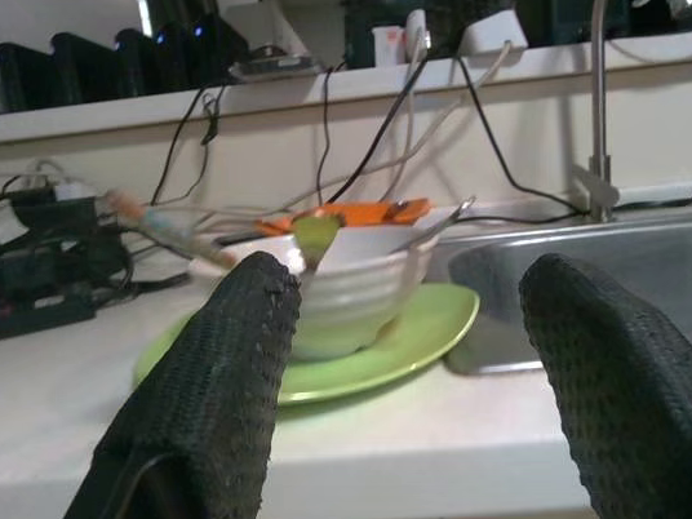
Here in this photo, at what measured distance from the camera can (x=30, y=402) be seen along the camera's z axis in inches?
13.40

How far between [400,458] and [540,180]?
0.600m

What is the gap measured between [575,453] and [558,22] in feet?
2.740

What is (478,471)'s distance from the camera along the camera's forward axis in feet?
0.761

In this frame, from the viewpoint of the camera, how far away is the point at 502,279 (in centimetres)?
63.9

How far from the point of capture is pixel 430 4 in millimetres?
732

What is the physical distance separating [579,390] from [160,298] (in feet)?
1.836

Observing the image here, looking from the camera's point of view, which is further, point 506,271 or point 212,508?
point 506,271

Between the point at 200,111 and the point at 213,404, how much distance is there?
72.1 centimetres

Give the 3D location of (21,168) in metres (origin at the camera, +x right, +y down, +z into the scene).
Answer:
(-0.491, -0.138, 0.797)

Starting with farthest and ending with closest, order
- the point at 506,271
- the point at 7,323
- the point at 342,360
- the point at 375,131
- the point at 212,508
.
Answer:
the point at 375,131 → the point at 506,271 → the point at 7,323 → the point at 342,360 → the point at 212,508

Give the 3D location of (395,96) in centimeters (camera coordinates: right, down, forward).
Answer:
(6.9, -22.4, 70.2)

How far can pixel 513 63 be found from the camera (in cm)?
67.7

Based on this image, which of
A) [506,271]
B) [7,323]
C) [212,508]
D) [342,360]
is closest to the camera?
[212,508]

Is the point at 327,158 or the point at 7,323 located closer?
the point at 7,323

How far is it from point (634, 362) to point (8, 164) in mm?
928

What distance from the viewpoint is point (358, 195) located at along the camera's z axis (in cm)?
76.0

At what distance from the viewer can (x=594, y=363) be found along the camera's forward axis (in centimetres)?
7.5

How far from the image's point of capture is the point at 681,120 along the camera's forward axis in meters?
0.695

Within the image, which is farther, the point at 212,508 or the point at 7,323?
the point at 7,323

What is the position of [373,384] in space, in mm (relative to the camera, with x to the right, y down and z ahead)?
(15, 65, 270)

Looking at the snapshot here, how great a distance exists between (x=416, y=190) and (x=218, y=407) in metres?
0.712

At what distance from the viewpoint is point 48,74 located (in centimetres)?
80.9
